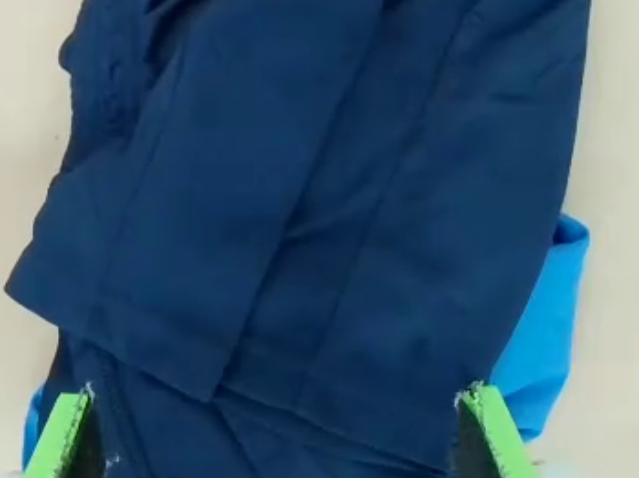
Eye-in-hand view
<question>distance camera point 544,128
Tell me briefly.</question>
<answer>About 24.0 cm.</answer>
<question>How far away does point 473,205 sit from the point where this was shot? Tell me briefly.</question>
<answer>Roughly 23.4 cm from the viewpoint.</answer>
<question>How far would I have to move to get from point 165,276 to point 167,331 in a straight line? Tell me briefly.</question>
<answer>Looks like 1.9 cm.</answer>
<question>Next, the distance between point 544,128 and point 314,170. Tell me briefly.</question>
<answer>Straight line: 9.1 cm.</answer>
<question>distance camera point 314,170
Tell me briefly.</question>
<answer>Looks like 22.2 cm.</answer>
